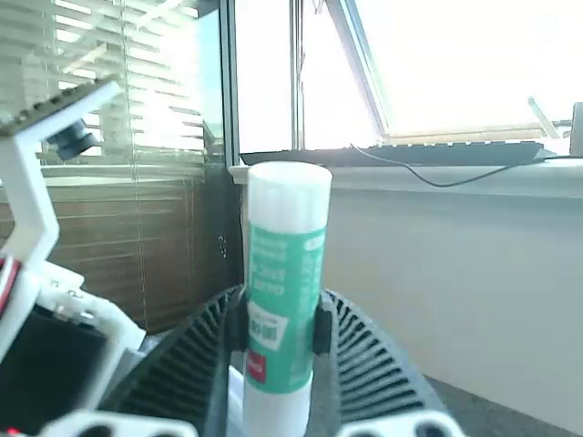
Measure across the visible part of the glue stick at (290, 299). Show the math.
Real size: about 2.0 cm
Edges: (248, 298), (317, 300)
Apparent size = sqrt((317 - 248)^2 + (300 - 298)^2) = 69 px
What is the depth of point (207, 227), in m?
0.805
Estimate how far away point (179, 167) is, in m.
0.774
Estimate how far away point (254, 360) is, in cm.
12.1
